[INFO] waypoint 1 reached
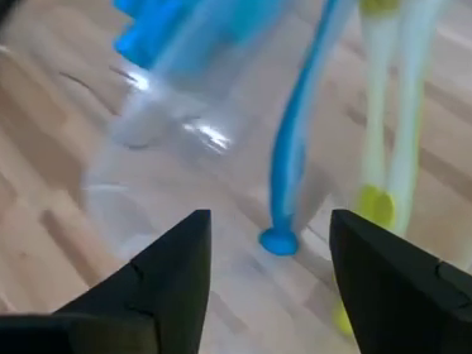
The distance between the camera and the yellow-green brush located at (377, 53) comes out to 0.245 meters.
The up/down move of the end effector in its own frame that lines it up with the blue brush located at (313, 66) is 0.021 meters up.
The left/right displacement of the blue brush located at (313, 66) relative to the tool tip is 0.032 meters right.
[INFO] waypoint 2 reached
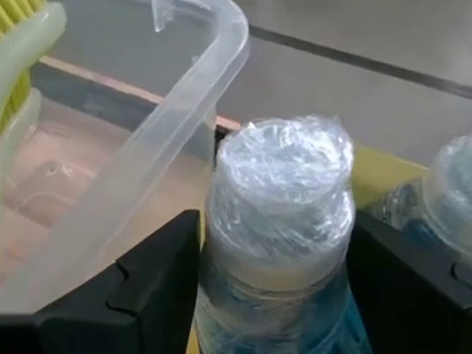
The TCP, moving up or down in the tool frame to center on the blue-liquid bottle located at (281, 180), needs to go 0.020 meters up.
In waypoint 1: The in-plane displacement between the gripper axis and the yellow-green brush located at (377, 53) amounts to 0.073 meters right and 0.026 meters up.
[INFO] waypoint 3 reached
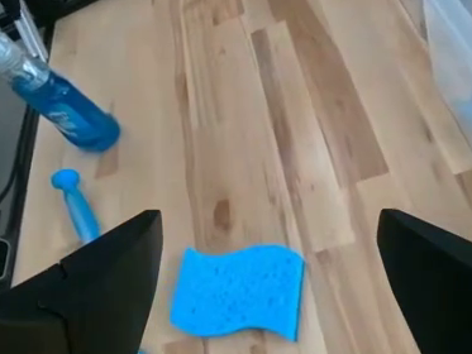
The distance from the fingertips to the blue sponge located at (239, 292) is 0.233 meters.
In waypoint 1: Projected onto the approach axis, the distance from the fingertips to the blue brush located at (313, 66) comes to 0.140 meters.
